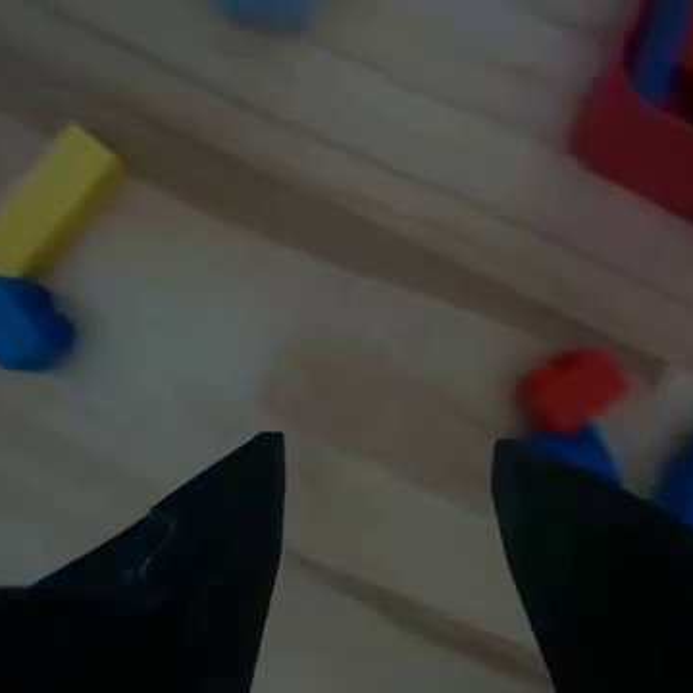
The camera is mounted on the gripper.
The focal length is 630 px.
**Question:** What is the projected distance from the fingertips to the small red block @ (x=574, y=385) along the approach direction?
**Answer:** ~116 millimetres

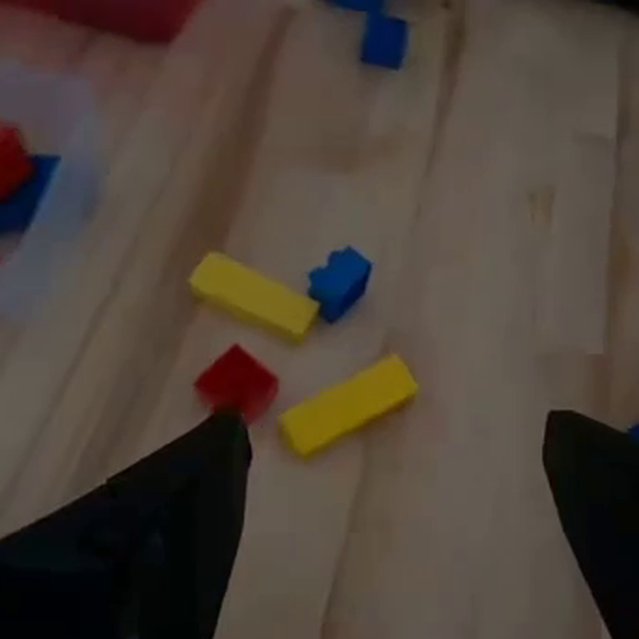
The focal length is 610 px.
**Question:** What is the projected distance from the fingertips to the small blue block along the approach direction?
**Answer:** ~228 millimetres

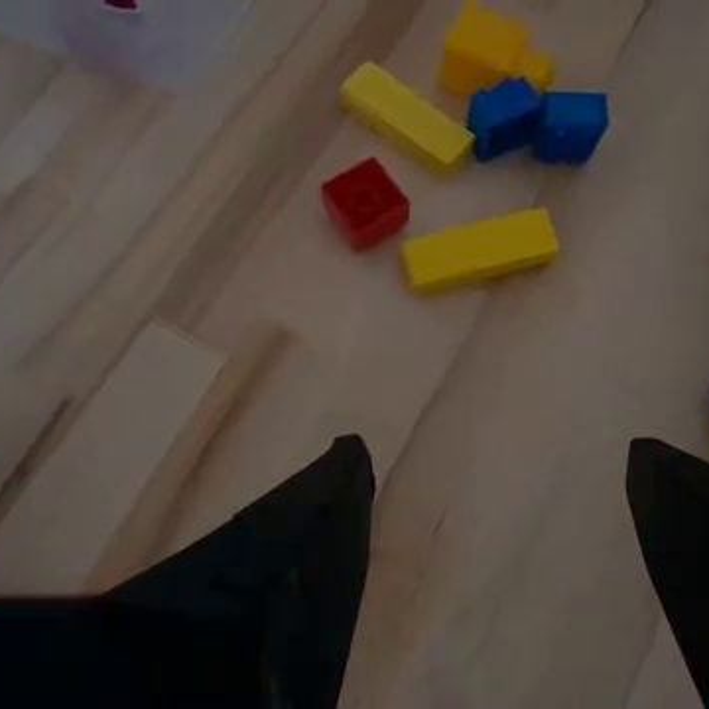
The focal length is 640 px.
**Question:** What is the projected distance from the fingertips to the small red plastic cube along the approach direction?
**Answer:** ~216 millimetres

